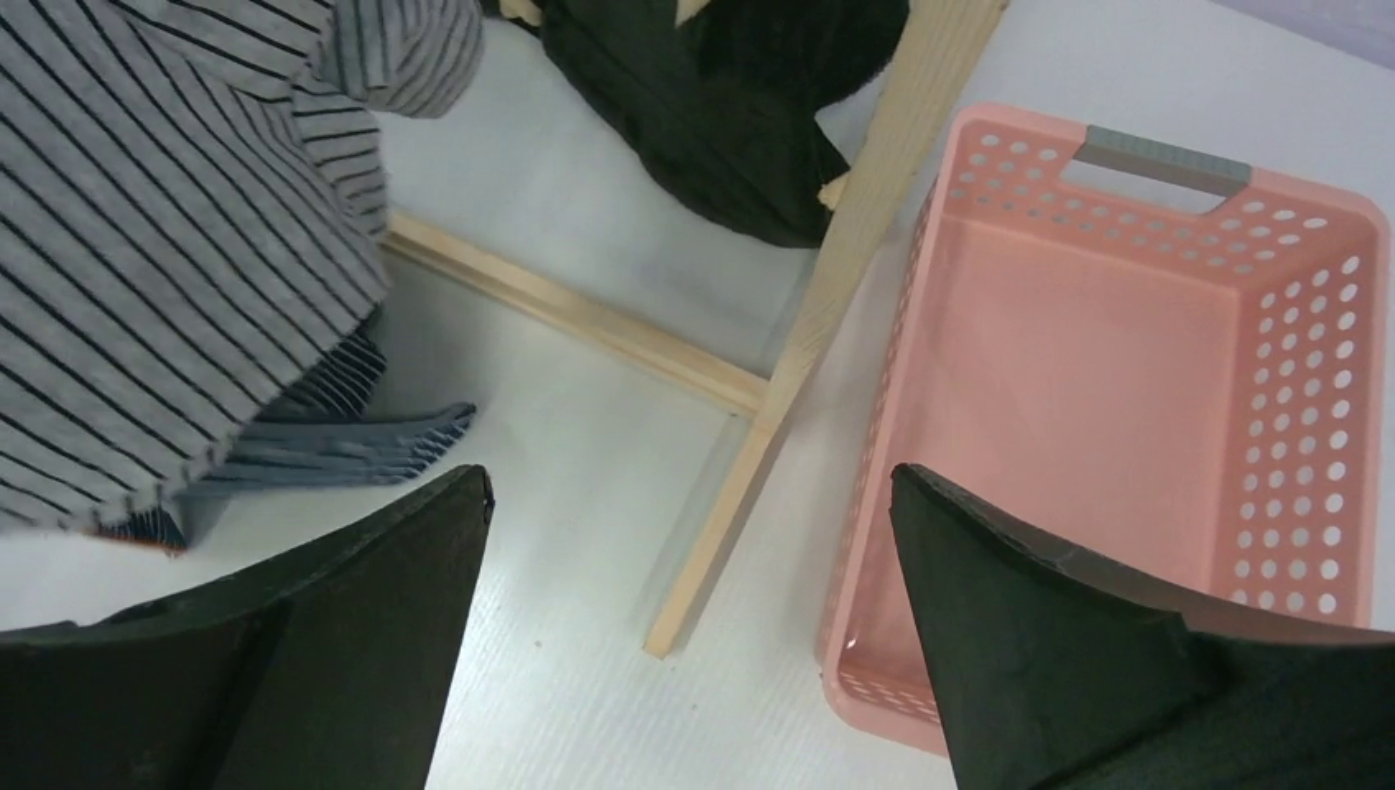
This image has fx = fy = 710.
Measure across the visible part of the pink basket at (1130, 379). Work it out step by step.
Physical span ≈ 21.3 cm
Opposite edges: (878, 405), (1373, 526)
Span in the image = √((1373 - 878)² + (526 - 405)²) = 510 px
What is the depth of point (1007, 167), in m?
0.372
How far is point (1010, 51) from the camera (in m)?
0.452
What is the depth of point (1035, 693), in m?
0.087
